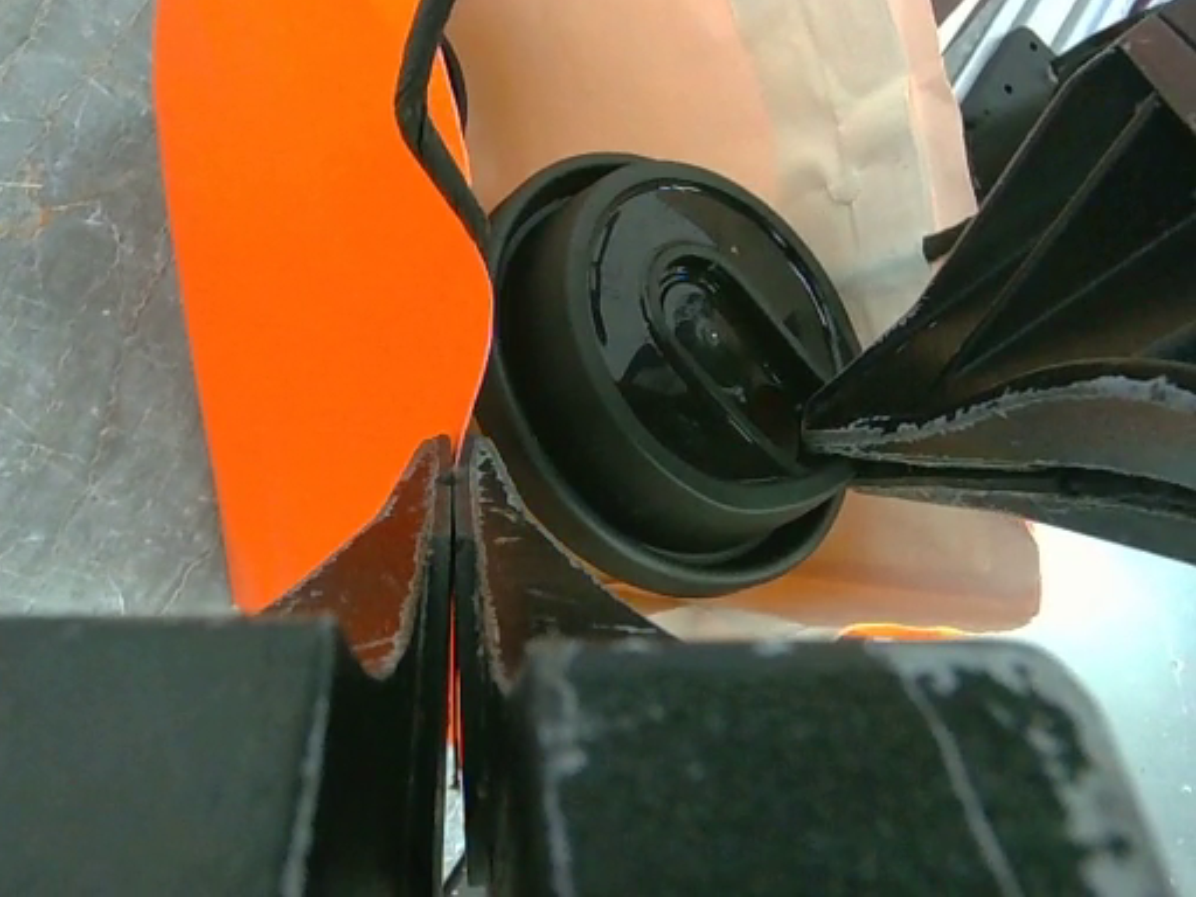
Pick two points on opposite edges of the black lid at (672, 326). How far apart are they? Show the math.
Real span ≈ 7.8 cm
Endpoints: (651, 587), (686, 166)
Span in the image = √((686 − 651)² + (587 − 166)²) = 422 px
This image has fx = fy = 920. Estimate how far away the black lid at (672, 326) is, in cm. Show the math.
Depth = focal length × real span / span in the image = 920 × 7.8 / 422 = 17.0 cm
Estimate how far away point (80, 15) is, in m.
0.383
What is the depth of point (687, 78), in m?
0.235
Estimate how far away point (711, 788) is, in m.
0.031
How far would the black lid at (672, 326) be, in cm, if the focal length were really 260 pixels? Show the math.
Depth = focal length × real span / span in the image = 260 × 7.8 / 422 = 4.8 cm
